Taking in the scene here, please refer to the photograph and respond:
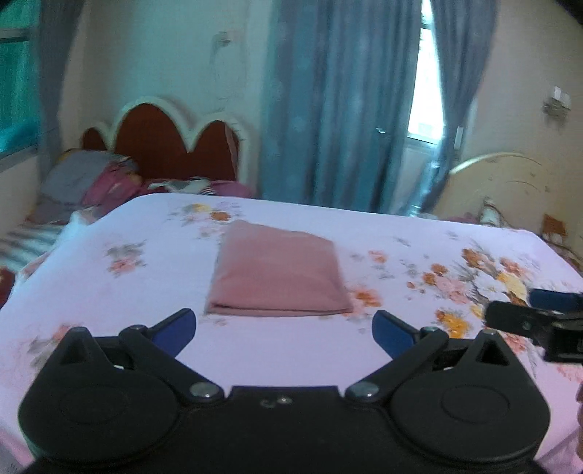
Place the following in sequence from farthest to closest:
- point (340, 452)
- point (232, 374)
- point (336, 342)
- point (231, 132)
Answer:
1. point (231, 132)
2. point (336, 342)
3. point (232, 374)
4. point (340, 452)

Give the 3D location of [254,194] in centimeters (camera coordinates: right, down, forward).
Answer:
(-20.7, -35.0, 177.6)

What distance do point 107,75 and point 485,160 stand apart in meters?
2.816

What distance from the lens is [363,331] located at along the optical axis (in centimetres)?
45.4

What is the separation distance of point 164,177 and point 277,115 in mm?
863

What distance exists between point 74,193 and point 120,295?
1281mm

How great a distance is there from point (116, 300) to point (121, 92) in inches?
71.92

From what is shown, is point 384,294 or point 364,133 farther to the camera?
point 364,133

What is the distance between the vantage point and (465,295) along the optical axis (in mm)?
558

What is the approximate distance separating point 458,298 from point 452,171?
135.7cm

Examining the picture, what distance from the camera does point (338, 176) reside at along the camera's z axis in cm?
161.2

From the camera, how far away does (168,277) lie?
1.716 feet

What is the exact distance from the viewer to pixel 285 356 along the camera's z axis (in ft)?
1.307

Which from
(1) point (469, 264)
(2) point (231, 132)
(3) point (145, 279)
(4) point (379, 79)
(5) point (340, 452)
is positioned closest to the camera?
(5) point (340, 452)

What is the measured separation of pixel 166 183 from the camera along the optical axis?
4.891 ft

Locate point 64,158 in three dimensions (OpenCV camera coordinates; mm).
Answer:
(-1571, -634, 1370)

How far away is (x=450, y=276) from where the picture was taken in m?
0.623

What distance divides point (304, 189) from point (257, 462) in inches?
65.13

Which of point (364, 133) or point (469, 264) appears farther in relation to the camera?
point (364, 133)

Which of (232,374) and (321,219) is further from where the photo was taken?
(321,219)

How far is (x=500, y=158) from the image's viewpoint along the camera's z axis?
55.19 inches

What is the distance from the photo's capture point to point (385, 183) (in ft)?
5.092

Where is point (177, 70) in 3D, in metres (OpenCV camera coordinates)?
(-0.703, -1.150, 1.396)
